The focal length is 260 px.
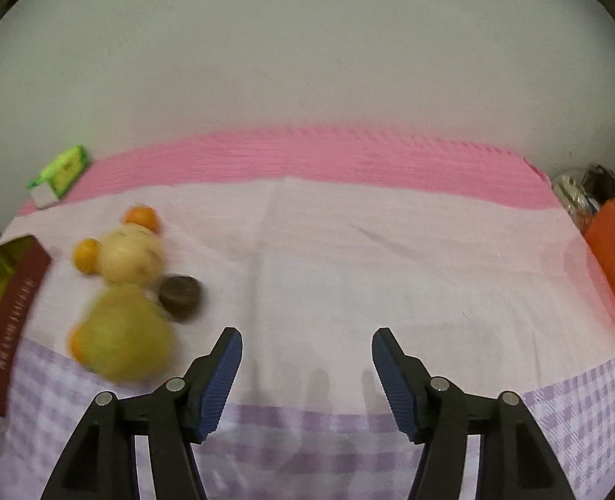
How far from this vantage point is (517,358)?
0.486 feet

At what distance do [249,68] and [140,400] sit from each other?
1.353 ft

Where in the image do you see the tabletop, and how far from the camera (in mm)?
(392, 253), 223 mm

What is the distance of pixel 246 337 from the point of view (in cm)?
17.1

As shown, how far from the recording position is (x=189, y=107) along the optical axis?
0.357 metres

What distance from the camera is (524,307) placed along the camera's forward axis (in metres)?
0.179

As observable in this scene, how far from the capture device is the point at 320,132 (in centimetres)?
38.3

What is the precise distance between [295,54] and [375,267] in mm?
322

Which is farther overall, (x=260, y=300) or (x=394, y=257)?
(x=394, y=257)

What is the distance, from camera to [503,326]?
0.169 meters

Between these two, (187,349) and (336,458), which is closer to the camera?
(336,458)

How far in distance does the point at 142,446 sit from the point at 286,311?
14.6cm

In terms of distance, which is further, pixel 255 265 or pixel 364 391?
pixel 255 265

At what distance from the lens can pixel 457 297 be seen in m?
0.191

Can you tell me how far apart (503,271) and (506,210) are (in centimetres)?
12.6

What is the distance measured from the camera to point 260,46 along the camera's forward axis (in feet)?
0.957

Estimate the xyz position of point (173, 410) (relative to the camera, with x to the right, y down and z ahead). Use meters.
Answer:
(-0.039, 0.046, 0.058)

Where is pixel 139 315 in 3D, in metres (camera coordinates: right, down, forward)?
(-0.097, 0.036, 0.125)
